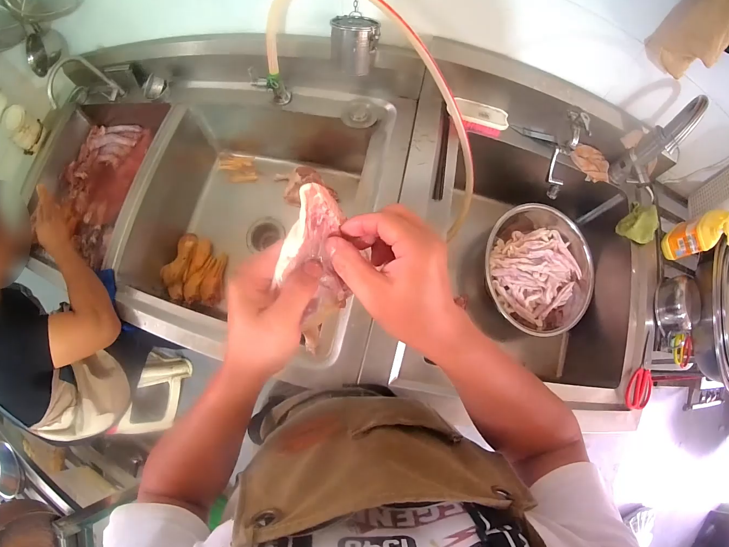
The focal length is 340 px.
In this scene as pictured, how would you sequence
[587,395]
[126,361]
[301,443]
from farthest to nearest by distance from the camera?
1. [126,361]
2. [587,395]
3. [301,443]

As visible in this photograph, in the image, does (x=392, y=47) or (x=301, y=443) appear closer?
(x=301, y=443)

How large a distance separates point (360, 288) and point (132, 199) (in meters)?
0.71

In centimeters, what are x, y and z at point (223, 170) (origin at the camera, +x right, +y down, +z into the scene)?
(-43.9, -32.0, 94.6)

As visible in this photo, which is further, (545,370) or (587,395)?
(545,370)

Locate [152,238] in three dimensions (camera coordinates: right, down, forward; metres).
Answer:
(-0.545, -0.083, 0.735)

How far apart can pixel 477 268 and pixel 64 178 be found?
1.47 m

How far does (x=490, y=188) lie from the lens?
918 mm

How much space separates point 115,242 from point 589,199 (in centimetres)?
130.6

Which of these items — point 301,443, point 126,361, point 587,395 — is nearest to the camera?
point 301,443

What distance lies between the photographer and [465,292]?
39.33 inches

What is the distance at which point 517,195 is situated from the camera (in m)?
0.89

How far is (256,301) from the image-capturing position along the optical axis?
250 millimetres

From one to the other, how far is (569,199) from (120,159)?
4.739 feet

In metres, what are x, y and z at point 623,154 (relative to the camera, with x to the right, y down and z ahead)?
(0.642, -0.279, 0.601)

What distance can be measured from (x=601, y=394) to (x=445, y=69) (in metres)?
0.88

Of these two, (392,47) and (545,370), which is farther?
(545,370)

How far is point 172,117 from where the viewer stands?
0.71 metres

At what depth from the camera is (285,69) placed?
0.81 meters

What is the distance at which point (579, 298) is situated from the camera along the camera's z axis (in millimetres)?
876

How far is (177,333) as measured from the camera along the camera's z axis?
59.7cm

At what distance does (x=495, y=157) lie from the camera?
0.87 meters

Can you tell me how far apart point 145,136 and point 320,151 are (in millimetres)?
608
